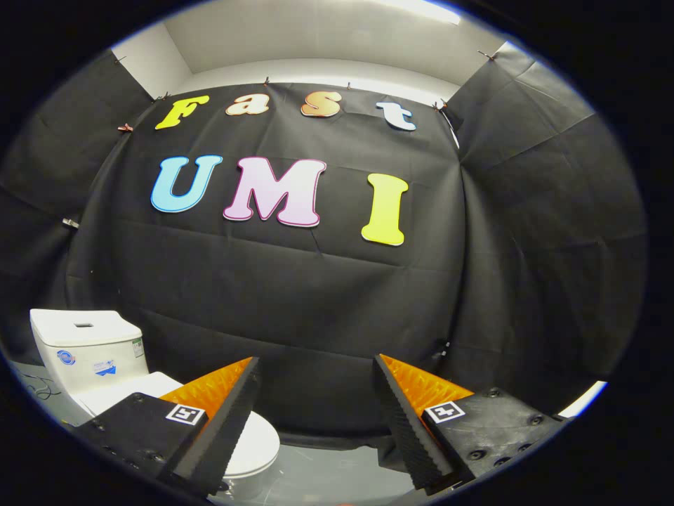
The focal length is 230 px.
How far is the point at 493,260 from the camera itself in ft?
2.061

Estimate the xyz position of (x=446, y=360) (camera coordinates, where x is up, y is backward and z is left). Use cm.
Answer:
(-43.0, -67.4, -40.4)

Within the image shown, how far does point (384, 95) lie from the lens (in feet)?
3.111

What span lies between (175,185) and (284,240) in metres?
0.594

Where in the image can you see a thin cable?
(39, 386)

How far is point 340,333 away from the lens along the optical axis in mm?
706

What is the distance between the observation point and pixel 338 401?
649mm

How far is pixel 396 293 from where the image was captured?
2.443 ft

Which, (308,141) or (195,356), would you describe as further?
(308,141)

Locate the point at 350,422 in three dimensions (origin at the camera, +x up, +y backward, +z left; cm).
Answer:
(-72.2, -63.3, -7.0)

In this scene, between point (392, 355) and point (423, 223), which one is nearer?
point (392, 355)

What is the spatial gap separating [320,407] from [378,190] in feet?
3.061

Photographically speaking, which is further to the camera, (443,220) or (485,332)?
(443,220)

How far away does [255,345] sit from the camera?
0.677m

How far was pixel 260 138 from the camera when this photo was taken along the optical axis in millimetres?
862

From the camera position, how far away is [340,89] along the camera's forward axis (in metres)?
0.953

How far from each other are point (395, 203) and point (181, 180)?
89.7cm

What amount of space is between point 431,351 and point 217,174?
44.69 inches
